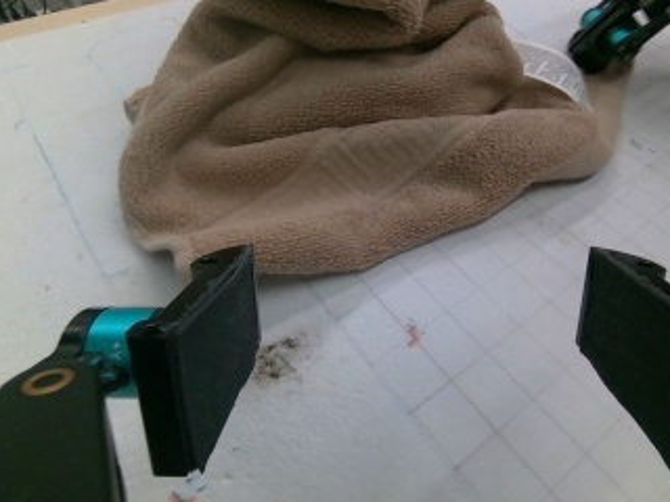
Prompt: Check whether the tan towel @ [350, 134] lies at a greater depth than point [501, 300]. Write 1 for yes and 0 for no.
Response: 1

